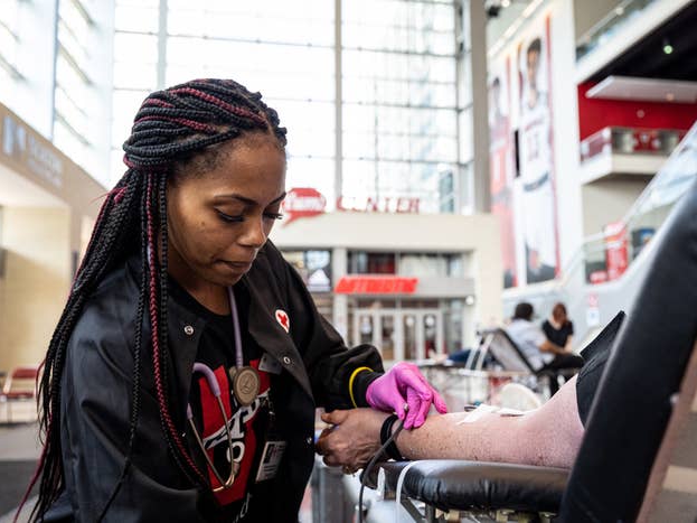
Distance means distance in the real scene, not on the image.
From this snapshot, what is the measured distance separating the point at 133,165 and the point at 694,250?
3.16 ft

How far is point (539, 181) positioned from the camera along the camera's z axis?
65.9 feet

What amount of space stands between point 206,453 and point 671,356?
881 millimetres

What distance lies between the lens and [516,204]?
22.1m

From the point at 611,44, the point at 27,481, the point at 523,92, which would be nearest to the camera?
the point at 27,481

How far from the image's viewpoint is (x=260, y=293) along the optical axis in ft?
4.38

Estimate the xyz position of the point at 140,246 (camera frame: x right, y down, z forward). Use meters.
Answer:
(-0.40, -0.03, 1.19)

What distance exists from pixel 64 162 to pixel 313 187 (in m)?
7.84

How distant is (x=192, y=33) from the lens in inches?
661

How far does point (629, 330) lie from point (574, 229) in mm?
18677

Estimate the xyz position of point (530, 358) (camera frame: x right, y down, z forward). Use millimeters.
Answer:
(1731, 924, 5803)

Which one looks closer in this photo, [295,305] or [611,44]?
[295,305]

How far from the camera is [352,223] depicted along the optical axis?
54.7ft

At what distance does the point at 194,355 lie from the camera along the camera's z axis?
112 centimetres

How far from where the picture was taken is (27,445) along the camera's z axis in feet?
19.7

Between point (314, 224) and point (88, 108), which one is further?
point (314, 224)

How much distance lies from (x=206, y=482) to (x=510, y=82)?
23.3 metres

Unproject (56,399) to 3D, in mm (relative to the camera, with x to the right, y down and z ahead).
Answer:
(-518, 244, 1094)

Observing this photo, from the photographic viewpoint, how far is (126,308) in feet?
3.51

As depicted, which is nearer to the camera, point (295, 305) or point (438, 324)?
point (295, 305)

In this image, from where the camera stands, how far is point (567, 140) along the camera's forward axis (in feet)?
59.9

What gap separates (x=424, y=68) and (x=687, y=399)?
2071cm

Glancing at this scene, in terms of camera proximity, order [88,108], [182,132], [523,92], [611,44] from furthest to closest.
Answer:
[523,92], [611,44], [88,108], [182,132]
